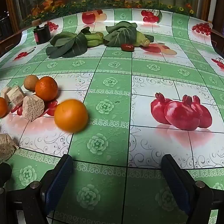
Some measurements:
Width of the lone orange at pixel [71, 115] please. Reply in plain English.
Just about 3.4 cm.
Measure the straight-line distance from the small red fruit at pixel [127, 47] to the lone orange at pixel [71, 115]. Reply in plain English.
Approximately 21.0 cm.
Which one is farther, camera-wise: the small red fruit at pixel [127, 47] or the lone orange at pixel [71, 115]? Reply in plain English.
It would be the small red fruit.
